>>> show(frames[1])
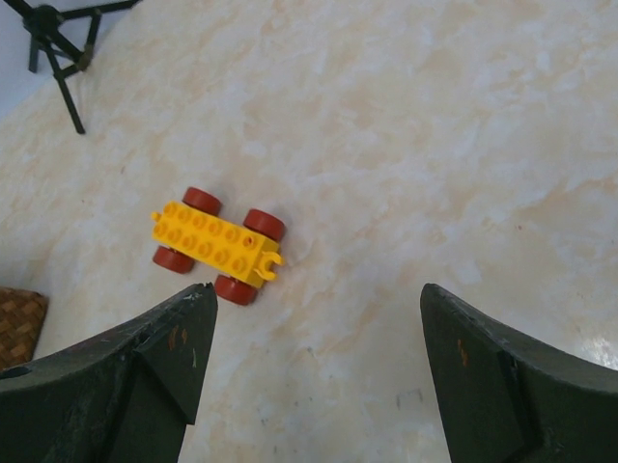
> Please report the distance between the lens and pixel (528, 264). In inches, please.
In this image, the depth of pixel (528, 264) is roughly 8.7 inches.
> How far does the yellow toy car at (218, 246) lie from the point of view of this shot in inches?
From the lens, the yellow toy car at (218, 246) is about 11.0 inches away.
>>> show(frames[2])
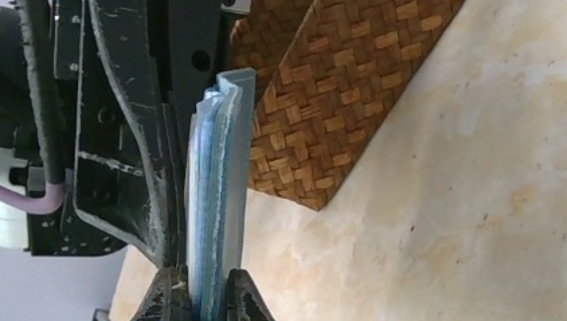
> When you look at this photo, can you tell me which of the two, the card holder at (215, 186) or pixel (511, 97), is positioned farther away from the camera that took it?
Between the card holder at (215, 186) and pixel (511, 97), the greater distance from the camera belongs to pixel (511, 97).
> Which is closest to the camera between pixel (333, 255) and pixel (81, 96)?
Looking at pixel (333, 255) and pixel (81, 96), the camera sits closer to pixel (81, 96).
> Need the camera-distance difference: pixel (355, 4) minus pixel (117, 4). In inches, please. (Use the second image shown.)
The front-to-back separation from pixel (117, 4) back to pixel (355, 4) is 4.3 inches.
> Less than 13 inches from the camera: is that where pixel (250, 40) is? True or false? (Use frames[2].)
false
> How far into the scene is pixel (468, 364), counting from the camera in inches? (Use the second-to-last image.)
Pixel (468, 364) has a depth from the camera of 3.8 inches.
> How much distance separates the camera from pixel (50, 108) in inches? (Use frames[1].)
In camera coordinates, pixel (50, 108) has a depth of 19.7 inches.
